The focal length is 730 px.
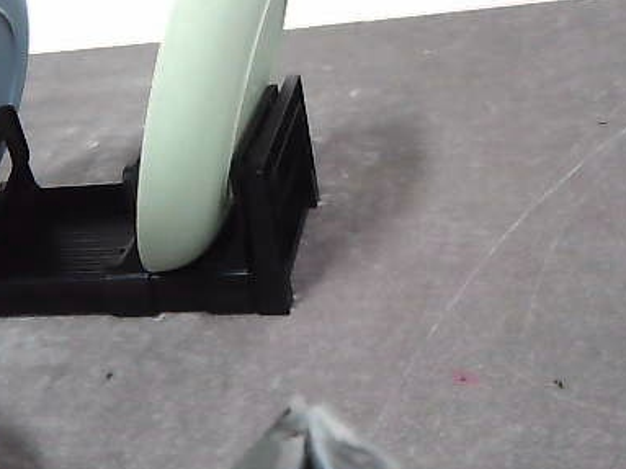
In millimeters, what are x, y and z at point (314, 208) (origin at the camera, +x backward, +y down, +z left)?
(-441, -16, -1)

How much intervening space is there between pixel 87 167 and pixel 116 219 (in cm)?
10.4

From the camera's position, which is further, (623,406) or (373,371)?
(373,371)

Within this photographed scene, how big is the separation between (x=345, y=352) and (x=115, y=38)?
58.5cm

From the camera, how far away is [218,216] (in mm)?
333

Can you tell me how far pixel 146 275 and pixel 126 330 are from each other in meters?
0.030

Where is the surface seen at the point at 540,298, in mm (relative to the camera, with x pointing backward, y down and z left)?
(-339, 29, -104)

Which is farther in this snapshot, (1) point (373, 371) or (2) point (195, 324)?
(2) point (195, 324)

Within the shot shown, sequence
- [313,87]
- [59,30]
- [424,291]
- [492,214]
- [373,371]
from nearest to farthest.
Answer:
[373,371], [424,291], [492,214], [313,87], [59,30]

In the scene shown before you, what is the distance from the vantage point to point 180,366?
13.12 inches

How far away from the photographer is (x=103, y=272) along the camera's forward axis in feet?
1.212

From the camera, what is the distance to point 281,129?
36.1cm

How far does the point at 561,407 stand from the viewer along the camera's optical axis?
281 millimetres

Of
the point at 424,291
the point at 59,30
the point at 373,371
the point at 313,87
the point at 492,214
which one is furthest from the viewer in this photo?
the point at 59,30

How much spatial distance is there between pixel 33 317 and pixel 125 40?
488 mm

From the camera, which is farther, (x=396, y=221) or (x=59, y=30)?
(x=59, y=30)

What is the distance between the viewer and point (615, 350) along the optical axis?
30.3cm

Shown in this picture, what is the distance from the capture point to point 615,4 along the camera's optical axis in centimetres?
68.0

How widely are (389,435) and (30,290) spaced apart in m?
0.205

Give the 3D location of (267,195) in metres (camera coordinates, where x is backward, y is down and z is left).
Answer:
(-0.328, -0.017, 0.020)

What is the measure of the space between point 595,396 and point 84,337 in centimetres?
23.6

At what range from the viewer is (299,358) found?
32.7cm

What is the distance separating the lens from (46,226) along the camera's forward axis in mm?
459
